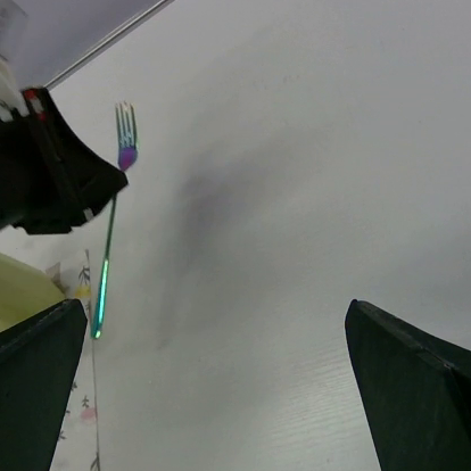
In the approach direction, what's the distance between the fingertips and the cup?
15.6 centimeters.
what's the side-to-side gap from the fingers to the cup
Left by 19.4 centimeters.
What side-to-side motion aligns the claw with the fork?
Left by 8.0 centimeters.
